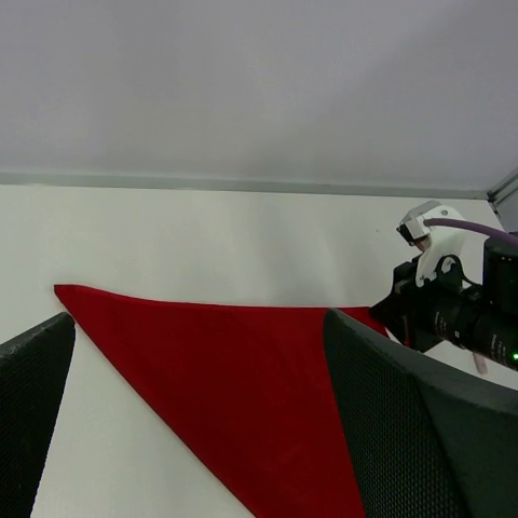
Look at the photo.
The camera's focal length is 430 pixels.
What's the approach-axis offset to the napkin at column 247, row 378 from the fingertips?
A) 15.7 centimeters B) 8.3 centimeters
A
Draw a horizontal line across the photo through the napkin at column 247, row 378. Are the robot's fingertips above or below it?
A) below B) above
B
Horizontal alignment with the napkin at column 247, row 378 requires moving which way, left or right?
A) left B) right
B
